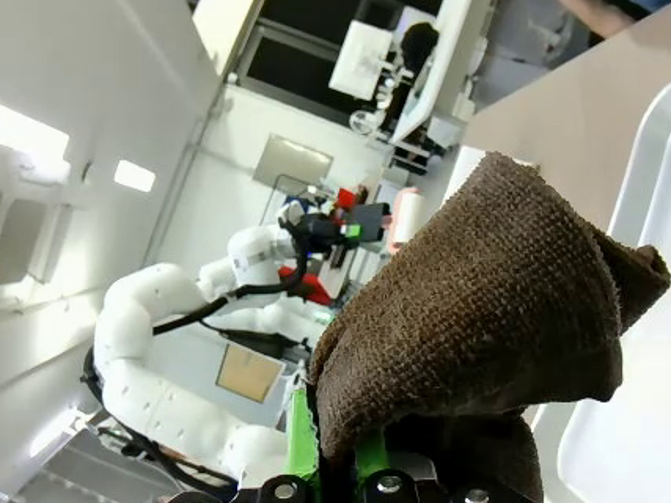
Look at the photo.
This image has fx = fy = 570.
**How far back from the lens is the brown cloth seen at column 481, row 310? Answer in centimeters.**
10.4 centimeters

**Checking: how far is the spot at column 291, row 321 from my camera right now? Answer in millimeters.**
2459 millimeters

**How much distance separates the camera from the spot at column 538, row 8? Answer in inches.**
104.3 inches

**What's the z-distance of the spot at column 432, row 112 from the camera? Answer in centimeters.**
188.7 centimeters

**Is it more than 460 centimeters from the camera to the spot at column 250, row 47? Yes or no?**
yes

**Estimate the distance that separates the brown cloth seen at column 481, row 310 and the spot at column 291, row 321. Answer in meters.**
2.383 meters

